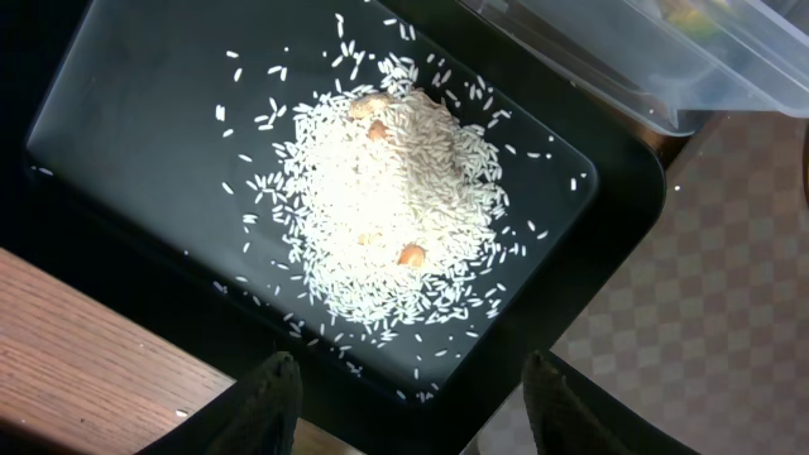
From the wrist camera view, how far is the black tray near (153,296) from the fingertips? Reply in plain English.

About 15.9cm.

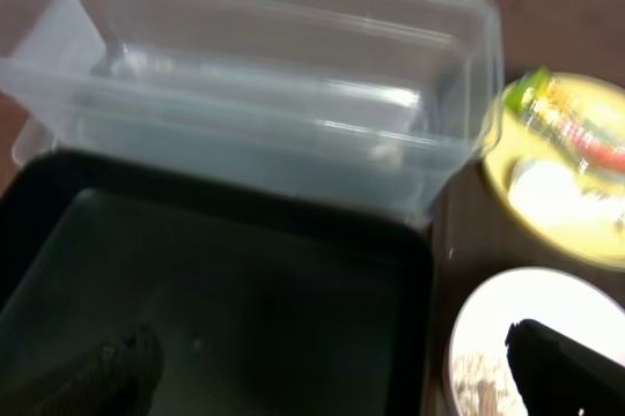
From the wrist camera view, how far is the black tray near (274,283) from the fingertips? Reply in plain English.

About 16.6cm.

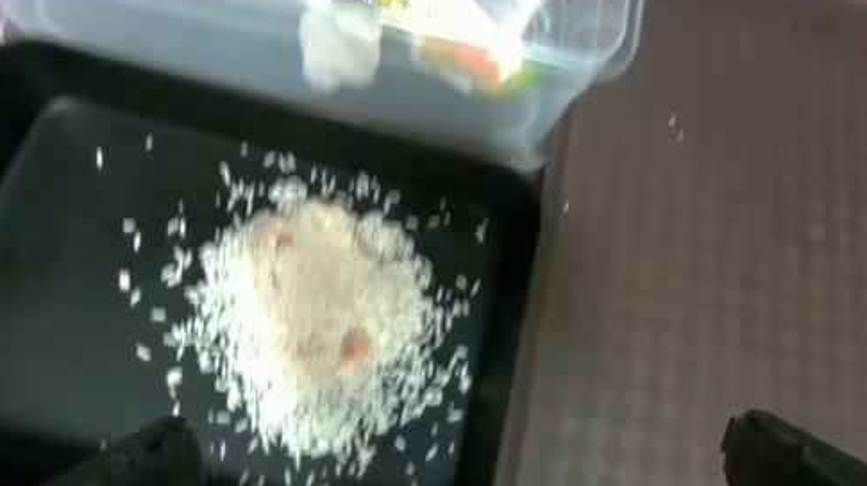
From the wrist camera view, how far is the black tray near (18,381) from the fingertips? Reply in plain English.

About 25.5cm.

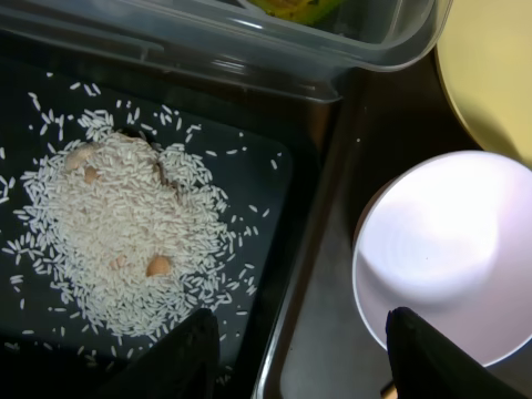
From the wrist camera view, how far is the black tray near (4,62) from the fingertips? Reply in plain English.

About 21.5cm.

